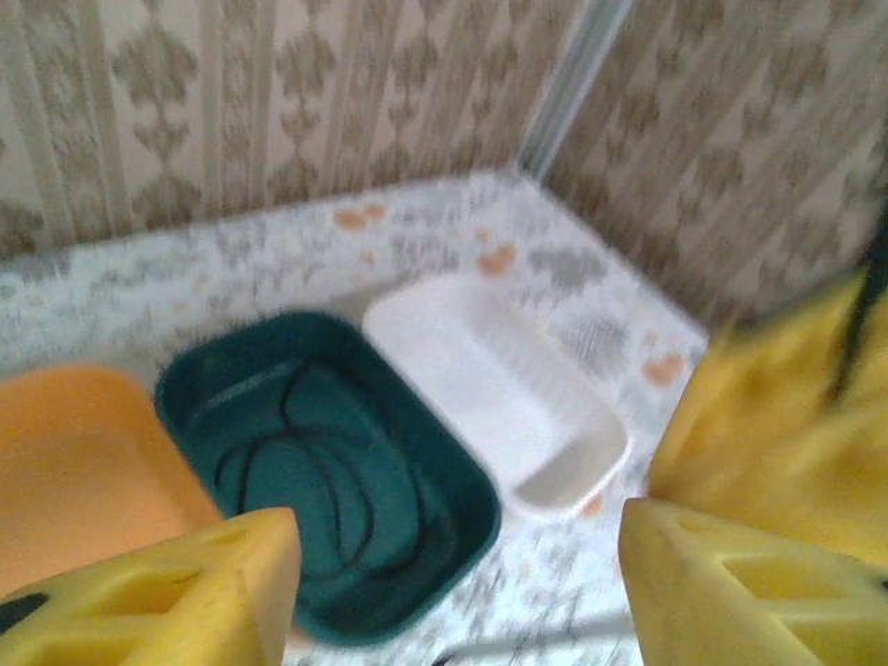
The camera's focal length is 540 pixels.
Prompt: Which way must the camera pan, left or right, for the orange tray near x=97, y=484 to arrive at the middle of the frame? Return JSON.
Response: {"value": "left"}

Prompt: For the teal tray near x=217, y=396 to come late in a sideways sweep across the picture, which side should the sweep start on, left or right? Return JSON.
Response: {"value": "right"}

